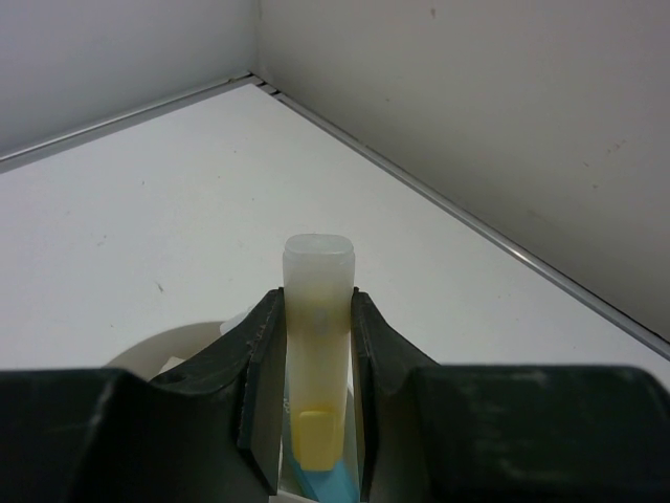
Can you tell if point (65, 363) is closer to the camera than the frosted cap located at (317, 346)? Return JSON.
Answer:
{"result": false}
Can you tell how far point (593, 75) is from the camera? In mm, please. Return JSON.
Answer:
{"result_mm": 345}
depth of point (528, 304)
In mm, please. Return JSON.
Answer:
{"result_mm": 373}
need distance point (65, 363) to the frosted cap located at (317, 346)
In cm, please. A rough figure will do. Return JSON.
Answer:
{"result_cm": 23}
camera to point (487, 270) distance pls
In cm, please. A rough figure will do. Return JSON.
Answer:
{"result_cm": 39}
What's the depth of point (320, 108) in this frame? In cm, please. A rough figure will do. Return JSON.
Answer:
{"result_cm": 58}
